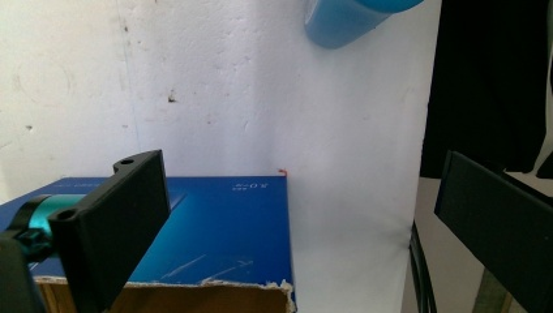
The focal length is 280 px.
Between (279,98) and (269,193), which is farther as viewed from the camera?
(279,98)

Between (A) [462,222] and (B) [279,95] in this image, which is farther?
(B) [279,95]

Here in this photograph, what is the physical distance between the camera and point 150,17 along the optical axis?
0.860 ft

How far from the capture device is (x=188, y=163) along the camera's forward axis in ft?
0.986

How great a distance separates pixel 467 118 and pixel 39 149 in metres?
0.489

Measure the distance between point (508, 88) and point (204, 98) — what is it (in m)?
0.340

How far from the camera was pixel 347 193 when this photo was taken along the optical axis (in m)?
0.308

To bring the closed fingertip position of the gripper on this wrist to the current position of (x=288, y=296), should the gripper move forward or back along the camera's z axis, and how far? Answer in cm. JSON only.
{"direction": "forward", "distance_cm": 3.5}

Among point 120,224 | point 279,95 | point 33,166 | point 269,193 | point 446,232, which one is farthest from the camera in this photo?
point 446,232

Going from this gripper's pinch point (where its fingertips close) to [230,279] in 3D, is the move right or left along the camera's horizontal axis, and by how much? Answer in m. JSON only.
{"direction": "left", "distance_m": 0.034}

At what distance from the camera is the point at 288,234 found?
19.3cm

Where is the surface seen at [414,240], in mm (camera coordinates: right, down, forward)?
(154, 94, 316)

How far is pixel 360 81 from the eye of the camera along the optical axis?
0.276 metres

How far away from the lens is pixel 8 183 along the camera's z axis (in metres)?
0.309

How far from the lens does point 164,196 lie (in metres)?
0.097

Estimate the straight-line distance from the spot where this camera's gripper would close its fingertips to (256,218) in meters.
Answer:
0.110

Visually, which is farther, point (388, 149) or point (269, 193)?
point (388, 149)

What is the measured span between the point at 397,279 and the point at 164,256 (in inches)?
11.15

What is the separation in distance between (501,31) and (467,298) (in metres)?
1.177

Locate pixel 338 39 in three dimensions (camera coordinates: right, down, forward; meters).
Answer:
(0.045, -0.086, 0.208)

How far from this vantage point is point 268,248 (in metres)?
0.177

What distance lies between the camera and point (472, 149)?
1.176 ft

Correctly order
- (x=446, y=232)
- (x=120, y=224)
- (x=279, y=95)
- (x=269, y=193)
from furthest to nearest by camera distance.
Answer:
(x=446, y=232)
(x=279, y=95)
(x=269, y=193)
(x=120, y=224)

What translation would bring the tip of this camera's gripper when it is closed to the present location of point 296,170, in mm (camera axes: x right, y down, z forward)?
(12, 7, 188)

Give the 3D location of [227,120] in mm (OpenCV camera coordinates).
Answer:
(-50, -36, 288)

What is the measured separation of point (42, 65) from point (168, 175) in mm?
160

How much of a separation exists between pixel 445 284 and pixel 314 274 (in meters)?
1.040
